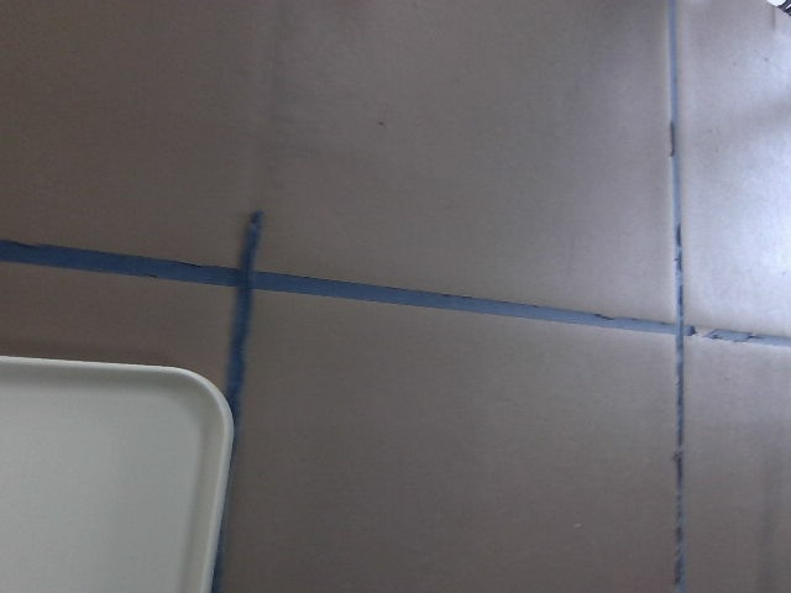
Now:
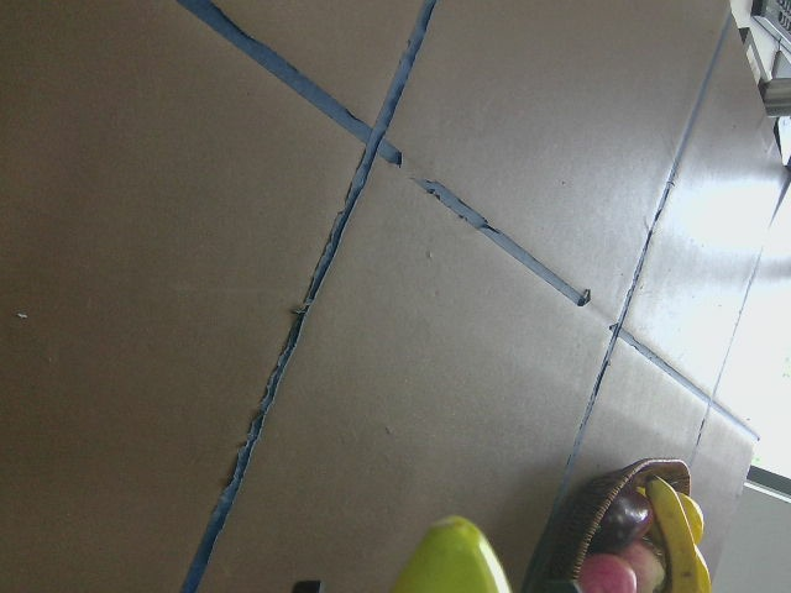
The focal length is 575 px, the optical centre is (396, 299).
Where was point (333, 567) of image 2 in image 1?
out of view
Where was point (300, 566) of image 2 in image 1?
out of view
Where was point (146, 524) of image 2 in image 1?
out of view
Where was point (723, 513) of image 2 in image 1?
out of view
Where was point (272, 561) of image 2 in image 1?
out of view
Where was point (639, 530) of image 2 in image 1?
out of view
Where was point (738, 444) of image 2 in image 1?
out of view
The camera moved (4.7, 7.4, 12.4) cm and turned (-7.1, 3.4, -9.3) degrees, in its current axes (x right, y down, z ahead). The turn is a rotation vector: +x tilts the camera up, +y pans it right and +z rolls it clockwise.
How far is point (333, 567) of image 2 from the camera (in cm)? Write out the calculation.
Same point in image 1: out of view, so can't triangulate
Depth ≈ 38.9 cm
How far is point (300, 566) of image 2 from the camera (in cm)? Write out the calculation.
Same point in image 1: out of view, so can't triangulate
Depth ≈ 36.8 cm
